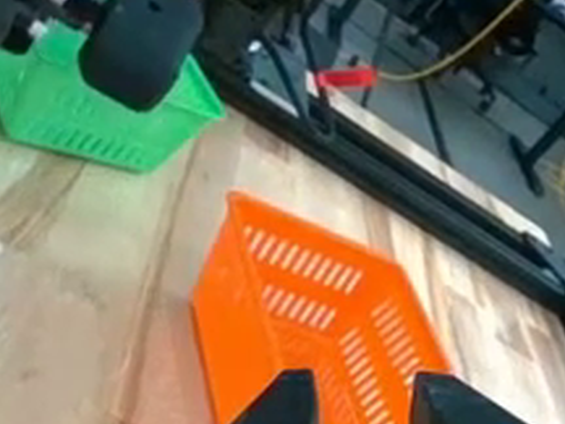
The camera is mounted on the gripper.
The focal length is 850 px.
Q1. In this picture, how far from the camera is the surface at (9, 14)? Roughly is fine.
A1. 290 millimeters

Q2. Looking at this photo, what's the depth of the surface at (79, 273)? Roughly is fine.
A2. 383 millimeters

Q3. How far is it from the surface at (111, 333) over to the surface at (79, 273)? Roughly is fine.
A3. 35 millimeters

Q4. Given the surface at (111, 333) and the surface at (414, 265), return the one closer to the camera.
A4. the surface at (111, 333)

